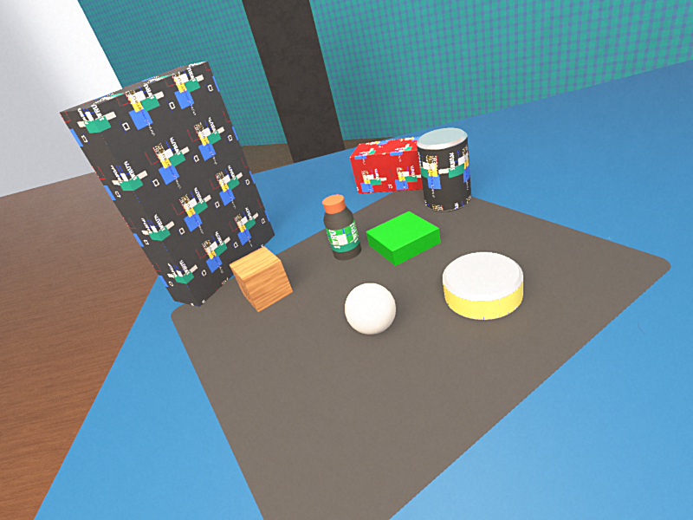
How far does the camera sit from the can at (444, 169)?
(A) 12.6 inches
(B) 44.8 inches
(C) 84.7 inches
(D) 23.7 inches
(D) 23.7 inches
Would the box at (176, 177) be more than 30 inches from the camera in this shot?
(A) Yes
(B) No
(B) No
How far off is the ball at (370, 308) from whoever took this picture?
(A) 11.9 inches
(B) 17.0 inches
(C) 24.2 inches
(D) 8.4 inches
(B) 17.0 inches
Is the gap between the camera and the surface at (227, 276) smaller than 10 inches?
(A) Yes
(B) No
(B) No
